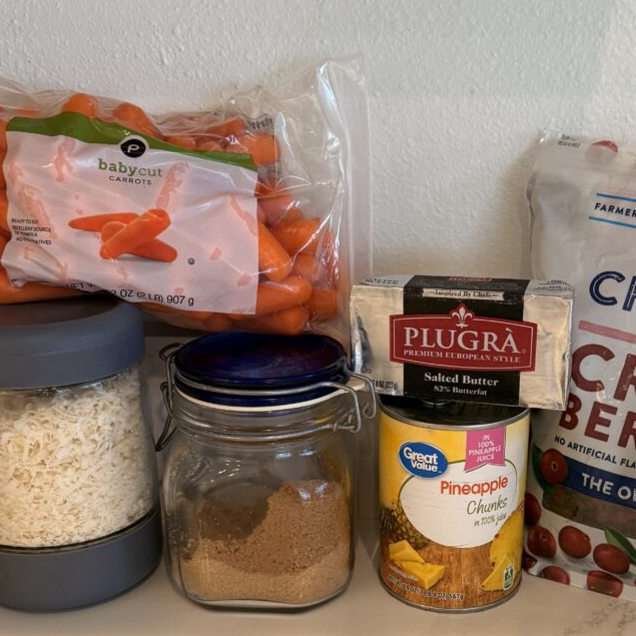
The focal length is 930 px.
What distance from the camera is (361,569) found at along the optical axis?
2.69 ft

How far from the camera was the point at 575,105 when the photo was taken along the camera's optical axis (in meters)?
0.80

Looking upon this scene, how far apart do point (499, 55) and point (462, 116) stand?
0.19 ft

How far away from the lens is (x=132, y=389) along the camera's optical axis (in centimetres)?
77

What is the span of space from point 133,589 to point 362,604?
196mm

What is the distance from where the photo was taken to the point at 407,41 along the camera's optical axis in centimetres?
79

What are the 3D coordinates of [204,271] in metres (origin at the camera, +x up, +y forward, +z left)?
(0.04, 0.73, 0.09)

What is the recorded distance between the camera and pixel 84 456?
2.43 ft

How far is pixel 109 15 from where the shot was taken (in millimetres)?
806

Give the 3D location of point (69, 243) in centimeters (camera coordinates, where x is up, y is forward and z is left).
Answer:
(6, 73, 19)

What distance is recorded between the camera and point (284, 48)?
0.80 metres

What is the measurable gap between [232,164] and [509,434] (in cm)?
30

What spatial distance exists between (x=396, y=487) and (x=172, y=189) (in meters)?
0.29

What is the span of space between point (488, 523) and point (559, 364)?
5.6 inches

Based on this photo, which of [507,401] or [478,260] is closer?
[507,401]

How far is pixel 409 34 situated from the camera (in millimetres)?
791

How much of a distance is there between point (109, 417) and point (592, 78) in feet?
1.61

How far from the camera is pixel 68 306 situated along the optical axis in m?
0.75

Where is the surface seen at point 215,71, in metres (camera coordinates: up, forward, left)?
(0.21, 0.81, 0.09)
